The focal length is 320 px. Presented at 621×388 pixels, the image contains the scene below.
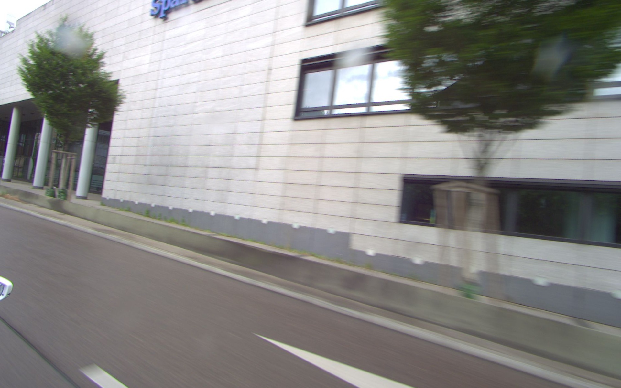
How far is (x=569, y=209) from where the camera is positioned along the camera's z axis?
9755 mm

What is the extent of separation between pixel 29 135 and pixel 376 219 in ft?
143

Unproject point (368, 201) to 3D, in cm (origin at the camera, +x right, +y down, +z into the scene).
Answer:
(186, -2, 1053)

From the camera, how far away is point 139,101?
18258 mm

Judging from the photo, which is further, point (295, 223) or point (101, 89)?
point (101, 89)

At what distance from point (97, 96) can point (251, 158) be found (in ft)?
22.5

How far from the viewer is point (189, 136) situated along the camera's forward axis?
1565 centimetres

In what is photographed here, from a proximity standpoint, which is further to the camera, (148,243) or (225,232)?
(225,232)

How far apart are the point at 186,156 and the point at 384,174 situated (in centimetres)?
1002

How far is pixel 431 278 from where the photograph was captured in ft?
30.4

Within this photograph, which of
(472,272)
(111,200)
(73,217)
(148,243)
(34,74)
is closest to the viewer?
(472,272)

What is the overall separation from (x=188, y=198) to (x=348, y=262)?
869cm

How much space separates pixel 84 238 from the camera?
7736mm

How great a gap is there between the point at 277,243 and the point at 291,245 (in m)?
0.65

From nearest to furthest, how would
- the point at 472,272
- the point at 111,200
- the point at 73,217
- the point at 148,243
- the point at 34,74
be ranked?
the point at 472,272 → the point at 148,243 → the point at 73,217 → the point at 34,74 → the point at 111,200

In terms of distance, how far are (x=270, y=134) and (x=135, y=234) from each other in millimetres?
6431

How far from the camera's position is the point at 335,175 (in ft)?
37.0

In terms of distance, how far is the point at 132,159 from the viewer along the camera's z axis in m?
18.0

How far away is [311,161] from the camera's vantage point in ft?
38.9

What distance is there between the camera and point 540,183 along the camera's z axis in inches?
317

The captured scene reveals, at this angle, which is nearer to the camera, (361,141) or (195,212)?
(361,141)

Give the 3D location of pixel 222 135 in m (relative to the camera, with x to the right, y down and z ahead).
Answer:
(-4.03, -2.90, 14.43)

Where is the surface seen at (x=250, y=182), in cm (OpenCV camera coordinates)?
(-254, -81, 1326)
